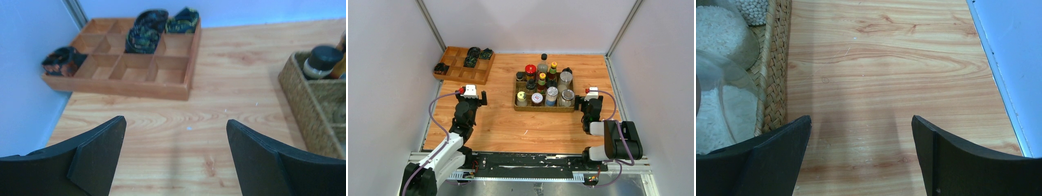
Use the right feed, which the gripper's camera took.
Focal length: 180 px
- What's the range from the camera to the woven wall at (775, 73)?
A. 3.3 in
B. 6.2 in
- B. 6.2 in
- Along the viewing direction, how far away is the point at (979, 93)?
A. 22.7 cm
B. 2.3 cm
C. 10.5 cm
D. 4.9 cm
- A. 22.7 cm
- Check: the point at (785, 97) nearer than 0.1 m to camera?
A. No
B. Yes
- A. No
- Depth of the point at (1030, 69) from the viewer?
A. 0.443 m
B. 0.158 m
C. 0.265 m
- C. 0.265 m
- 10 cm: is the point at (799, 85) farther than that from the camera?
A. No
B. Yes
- B. Yes
